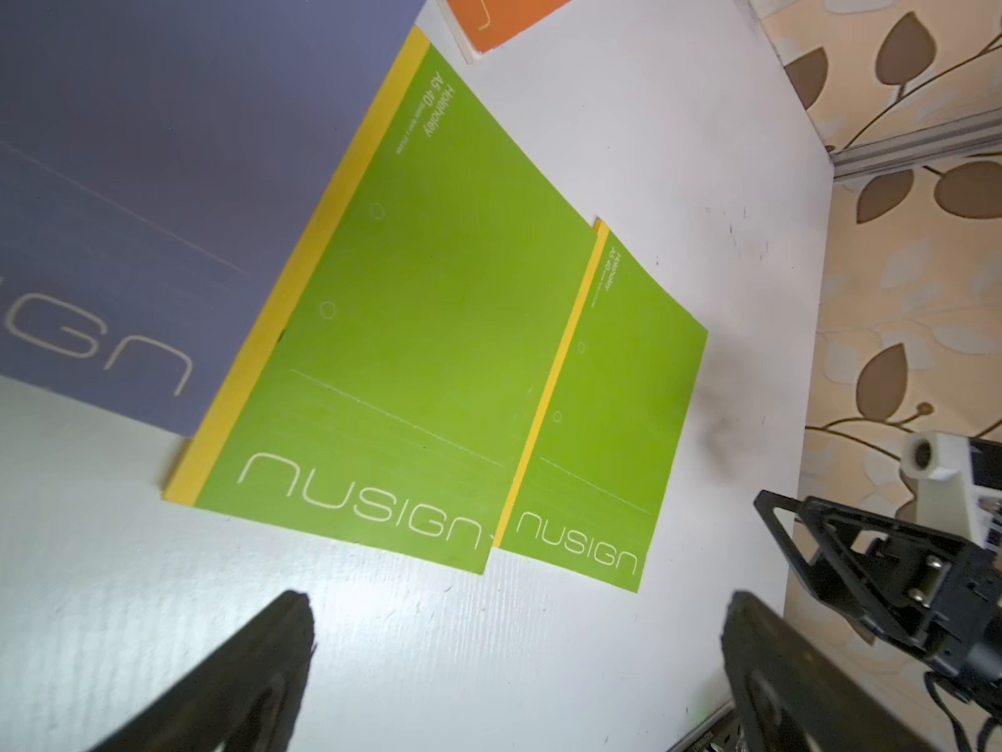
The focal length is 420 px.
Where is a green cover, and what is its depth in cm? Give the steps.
Location: (589, 502)
Opposite edges: (568, 568), (660, 288)
Span in pixels = √((660 − 568)² + (568 − 288)²) = 295 px
True span ≈ 21.5 cm
Distance = focal length × true span / span in pixels = 420 × 21.5 / 295 = 30.6 cm
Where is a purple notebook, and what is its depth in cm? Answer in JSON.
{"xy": [138, 134], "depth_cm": 13.7}
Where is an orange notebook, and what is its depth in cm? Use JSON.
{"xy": [501, 24], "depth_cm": 22.4}
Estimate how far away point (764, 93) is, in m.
0.45
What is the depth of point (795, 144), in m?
0.52
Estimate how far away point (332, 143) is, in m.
0.17
